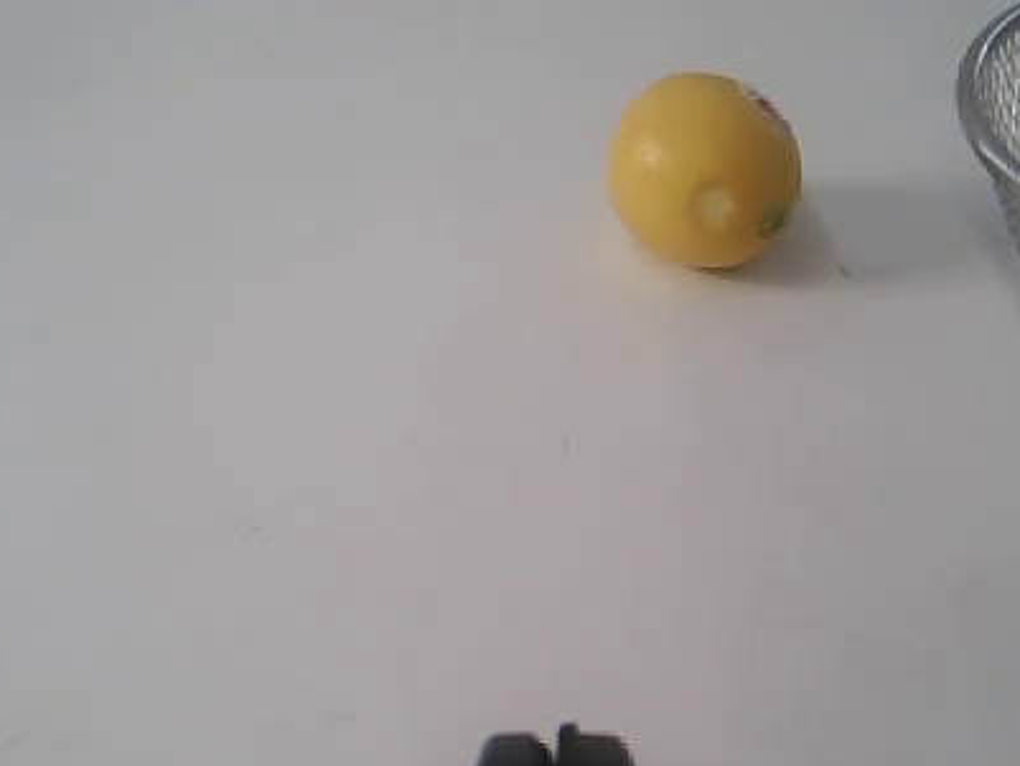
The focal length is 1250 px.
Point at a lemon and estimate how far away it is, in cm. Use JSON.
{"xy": [705, 166], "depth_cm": 36.2}
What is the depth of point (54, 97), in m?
0.508
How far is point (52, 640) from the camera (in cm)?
30.5
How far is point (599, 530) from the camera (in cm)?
32.7
